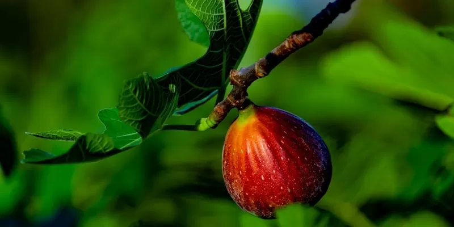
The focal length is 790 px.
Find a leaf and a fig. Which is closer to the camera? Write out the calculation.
Leaf: pixel (90, 143), depth ≈ 30.7 cm
Fig: pixel (273, 162), depth ≈ 34.5 cm
Depths: 30.7 < 34.5
Closer to the camera: leaf
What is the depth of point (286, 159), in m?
0.344
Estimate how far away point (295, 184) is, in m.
0.342
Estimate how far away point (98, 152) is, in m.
0.311
